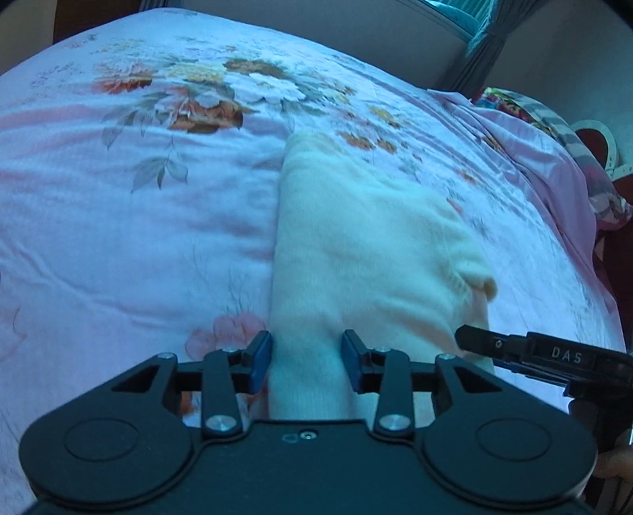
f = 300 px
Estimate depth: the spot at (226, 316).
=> 7.0 in
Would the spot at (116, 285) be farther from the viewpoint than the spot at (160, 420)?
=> yes
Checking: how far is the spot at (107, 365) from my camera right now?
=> 5.1 in
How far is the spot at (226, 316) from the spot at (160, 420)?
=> 4.8 in
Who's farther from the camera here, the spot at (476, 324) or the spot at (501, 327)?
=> the spot at (501, 327)
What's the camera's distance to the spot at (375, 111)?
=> 20.3 in
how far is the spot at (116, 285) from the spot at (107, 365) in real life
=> 2.1 in
